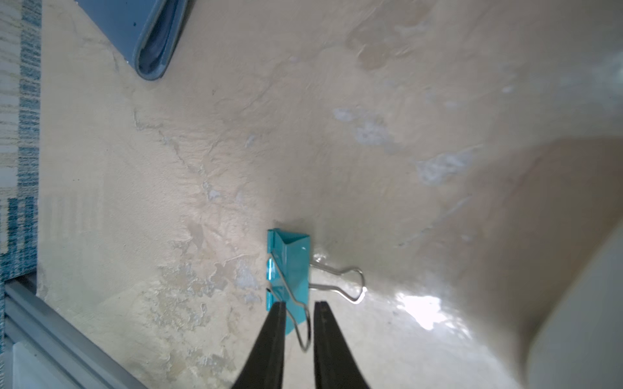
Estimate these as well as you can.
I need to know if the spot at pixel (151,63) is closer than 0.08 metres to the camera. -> No.
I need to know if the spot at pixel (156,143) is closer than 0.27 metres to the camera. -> Yes.
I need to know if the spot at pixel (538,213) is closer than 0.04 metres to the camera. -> No.
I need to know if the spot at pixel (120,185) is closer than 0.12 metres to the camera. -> No.
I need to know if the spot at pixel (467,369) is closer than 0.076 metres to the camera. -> No.
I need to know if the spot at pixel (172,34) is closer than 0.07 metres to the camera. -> No.
